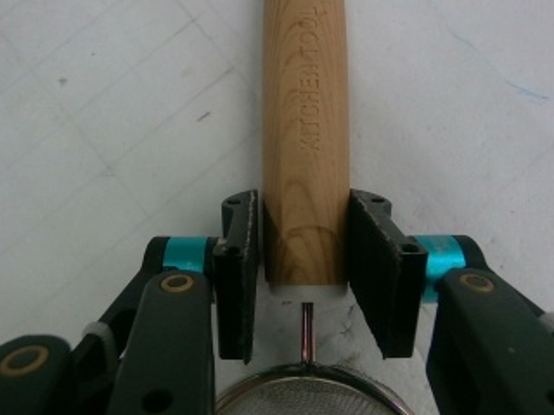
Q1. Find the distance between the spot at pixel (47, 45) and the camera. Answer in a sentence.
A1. The camera's distance to the spot at pixel (47, 45) comes out to 112 mm.

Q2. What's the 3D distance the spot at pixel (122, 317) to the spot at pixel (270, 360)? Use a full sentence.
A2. The actual distance between the spot at pixel (122, 317) and the spot at pixel (270, 360) is close to 52 mm.

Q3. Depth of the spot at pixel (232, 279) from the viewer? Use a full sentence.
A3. Judging by eye, the spot at pixel (232, 279) is 67 mm from the camera.

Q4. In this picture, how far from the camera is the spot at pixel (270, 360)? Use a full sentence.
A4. The camera sees the spot at pixel (270, 360) at a depth of 105 mm.

